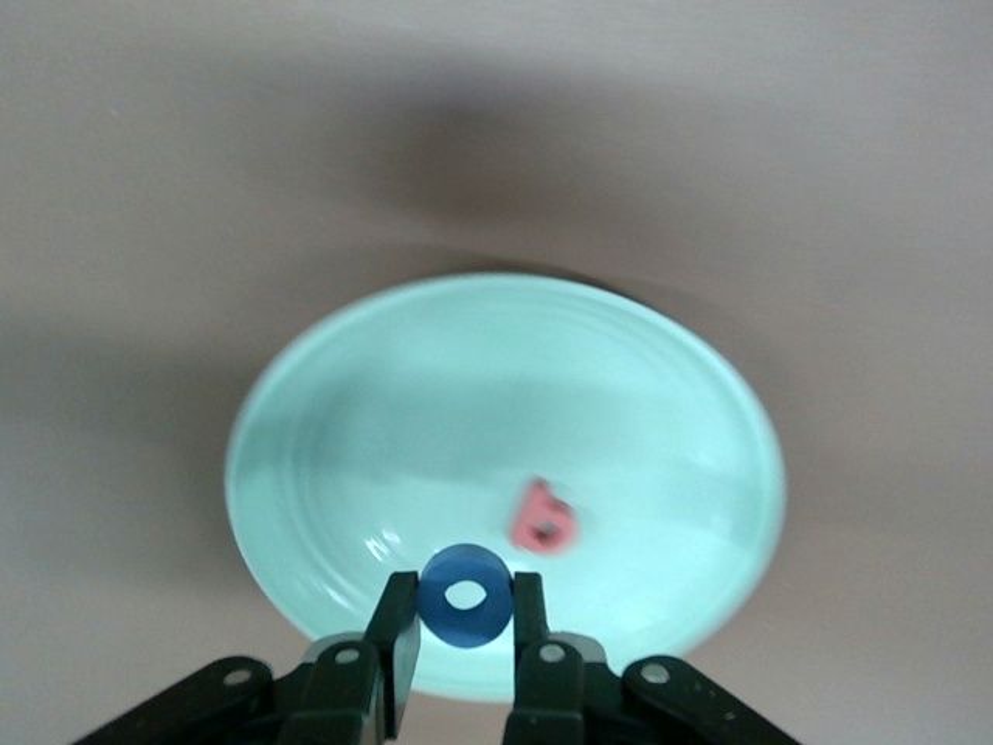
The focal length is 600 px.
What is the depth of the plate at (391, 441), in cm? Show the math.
Physical size ≈ 18.9 cm
Edge pixels: (233, 435), (783, 496)
Size in pixels = √((783 - 233)² + (496 - 435)²) = 553 px
Distance = focal length × physical size / size in pixels = 600 × 18.9 / 553 = 20.5 cm
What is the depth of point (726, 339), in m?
0.210
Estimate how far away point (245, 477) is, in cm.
21.0
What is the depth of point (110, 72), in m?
0.169
